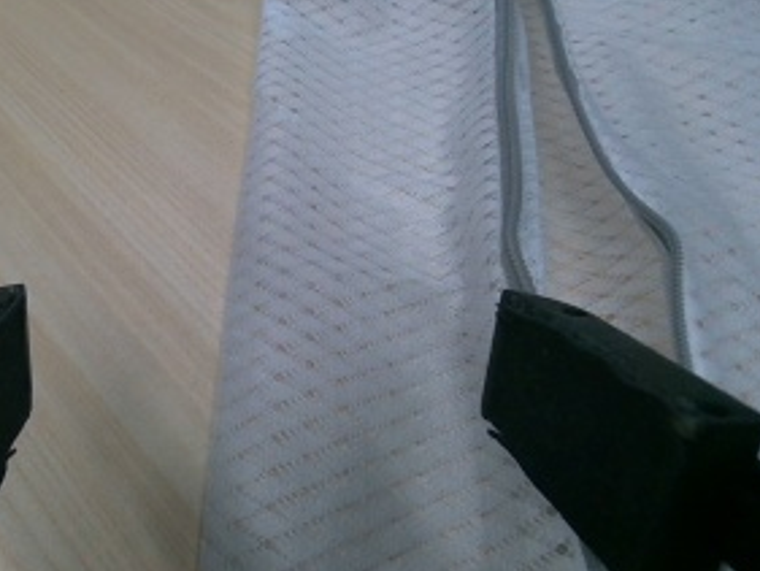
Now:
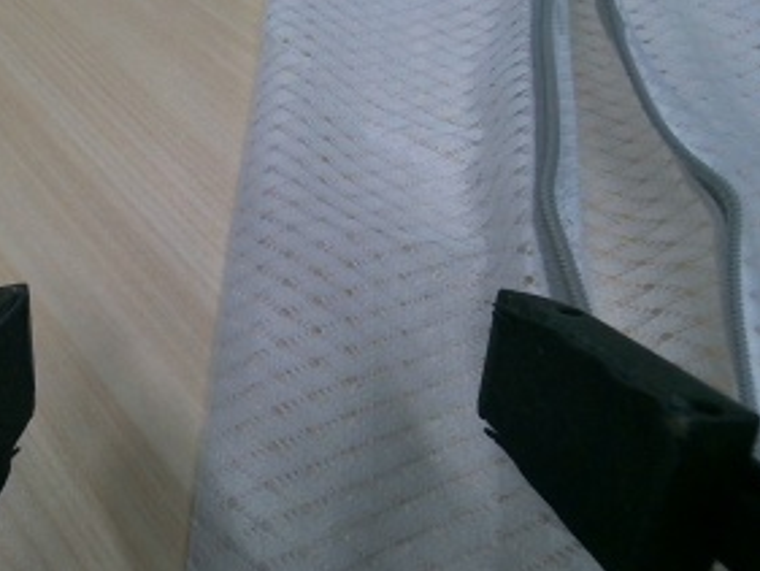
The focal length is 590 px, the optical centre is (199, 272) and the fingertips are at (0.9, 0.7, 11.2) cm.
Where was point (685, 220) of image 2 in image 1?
[639, 256]
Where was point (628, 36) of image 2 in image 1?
[582, 91]
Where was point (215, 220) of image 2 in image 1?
[214, 265]
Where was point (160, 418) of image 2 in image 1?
[170, 448]
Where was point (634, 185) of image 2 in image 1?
[594, 225]
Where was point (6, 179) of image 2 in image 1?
[22, 231]
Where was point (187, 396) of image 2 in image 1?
[194, 428]
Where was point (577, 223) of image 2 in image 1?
[540, 262]
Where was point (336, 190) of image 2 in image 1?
[325, 235]
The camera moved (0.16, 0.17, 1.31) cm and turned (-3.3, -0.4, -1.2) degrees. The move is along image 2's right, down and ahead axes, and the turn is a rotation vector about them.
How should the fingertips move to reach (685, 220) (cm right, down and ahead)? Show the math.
Match in image 1: (639, 256)
Lens distortion: small
Without the rotation = (639, 256) rotated by (3.3, 0.4, 1.2) degrees = (647, 231)
Parallax in x = 647 - 685 = -38 px
Pixels from centre = 647 - 199 = 448 px
Depth = (focal length * move right - pixels from centre * move ahead) / parallax = (590 * 0.16 - 448 * 1.31) / (-38) = (94.4 - 586.88) / (-38) = -492.48 / (-38) = 13.0 cm
Right of the camera = (x - centre x) * depth / focal length = (685 - 199) * 13.0 / 590 = 10.7 cm
Down from the camera = (y - centre y) * depth / focal length = (220 - 272) * 13.0 / 590 = -1.1 cm
From the fingertips = (right, down, depth) - fingertips = (10.7, -1.1, 13.0) - (0.9, 0.7, 11.2) = (9.8, -1.8, 1.8) cm
Between the fingers? no
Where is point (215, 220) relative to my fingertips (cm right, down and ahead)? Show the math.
Match in image 1: (214, 265)
Lens distortion: small
Without the rotation = (214, 265) rotated by (3.3, 0.4, 1.2) degrees = (219, 231)
Parallax in y = 231 - 220 = 11 px
Pixels from centre = 231 - 272 = -41 px
Depth = (focal length * move down - pixels from centre * move ahead) / parallax = (590 * 0.17 - (-41) * 1.31) / 11 = (100.3 - (-53.71)) / 11 = 154.01 / 11 = 14.0 cm
Right of the camera = (x - centre x) * depth / focal length = (215 - 199) * 14.0 / 590 = 0.4 cm
Down from the camera = (y - centre y) * depth / focal length = (220 - 272) * 14.0 / 590 = -1.2 cm
From the fingertips = (right, down, depth) - fingertips = (0.4, -1.2, 14.0) - (0.9, 0.7, 11.2) = (-0.5, -1.9, 2.8) cm
Between the fingers? no
